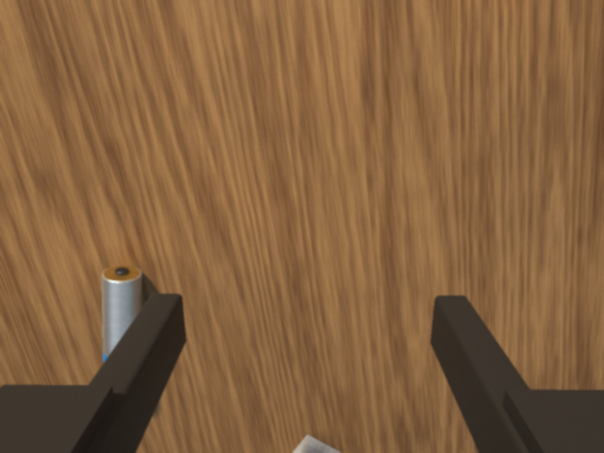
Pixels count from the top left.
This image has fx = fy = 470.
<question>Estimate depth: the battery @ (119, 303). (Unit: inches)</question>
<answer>~6.8 inches</answer>
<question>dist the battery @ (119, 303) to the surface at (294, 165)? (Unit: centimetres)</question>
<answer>~8.3 centimetres</answer>
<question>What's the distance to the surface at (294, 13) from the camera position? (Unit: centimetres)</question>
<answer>~15.2 centimetres</answer>
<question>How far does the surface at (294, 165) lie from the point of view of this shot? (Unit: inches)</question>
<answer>~6.6 inches</answer>
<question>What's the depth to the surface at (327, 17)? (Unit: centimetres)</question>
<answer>~15.2 centimetres</answer>
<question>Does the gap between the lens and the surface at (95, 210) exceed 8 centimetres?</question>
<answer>yep</answer>
